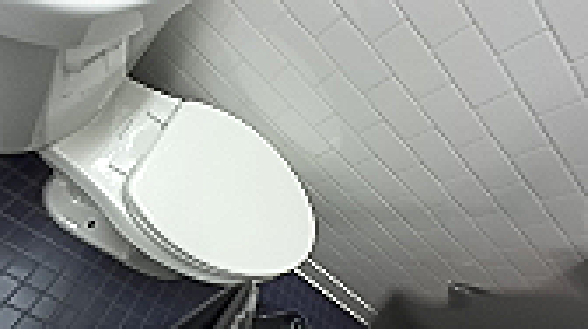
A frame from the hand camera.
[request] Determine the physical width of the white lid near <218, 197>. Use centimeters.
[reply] 41.4 cm.
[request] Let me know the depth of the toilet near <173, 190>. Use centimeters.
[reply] 60.5 cm.
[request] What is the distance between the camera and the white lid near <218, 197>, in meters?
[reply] 0.666 m.
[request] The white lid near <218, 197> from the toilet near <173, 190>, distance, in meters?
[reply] 0.098 m.
